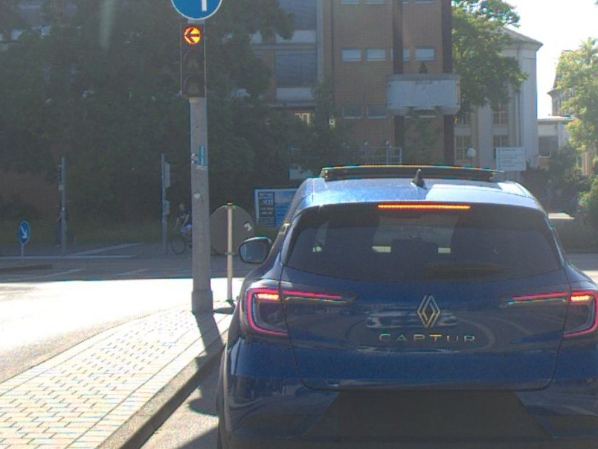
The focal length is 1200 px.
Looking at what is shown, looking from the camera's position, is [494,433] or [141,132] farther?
[141,132]

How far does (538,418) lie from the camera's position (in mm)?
4800

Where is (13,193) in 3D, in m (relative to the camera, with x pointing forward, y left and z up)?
(67.58, 15.53, 1.66)

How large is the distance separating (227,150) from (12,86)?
957 centimetres

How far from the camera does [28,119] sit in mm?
50313

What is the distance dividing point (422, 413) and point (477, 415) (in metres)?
0.27

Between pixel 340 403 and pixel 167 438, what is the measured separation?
2896mm

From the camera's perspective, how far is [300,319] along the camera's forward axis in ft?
16.2

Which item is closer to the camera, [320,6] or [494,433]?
[494,433]

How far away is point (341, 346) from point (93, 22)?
156ft

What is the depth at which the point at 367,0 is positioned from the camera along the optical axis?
79.3m

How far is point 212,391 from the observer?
30.0 ft

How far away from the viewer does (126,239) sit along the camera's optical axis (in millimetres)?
51340

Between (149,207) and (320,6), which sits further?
(320,6)

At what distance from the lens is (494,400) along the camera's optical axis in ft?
16.5

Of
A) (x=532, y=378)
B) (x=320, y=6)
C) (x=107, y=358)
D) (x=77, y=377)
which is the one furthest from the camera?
(x=320, y=6)

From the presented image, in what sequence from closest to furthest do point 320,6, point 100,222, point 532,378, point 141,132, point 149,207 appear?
point 532,378, point 141,132, point 100,222, point 149,207, point 320,6

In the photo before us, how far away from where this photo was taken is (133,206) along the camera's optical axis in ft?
189

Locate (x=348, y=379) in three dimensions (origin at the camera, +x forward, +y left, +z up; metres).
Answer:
(4.86, -0.20, -0.59)

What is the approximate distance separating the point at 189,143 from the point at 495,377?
57569mm

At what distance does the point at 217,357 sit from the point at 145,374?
1.18m

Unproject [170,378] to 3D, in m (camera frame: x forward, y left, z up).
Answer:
(9.17, 0.95, -1.09)

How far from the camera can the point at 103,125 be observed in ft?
169
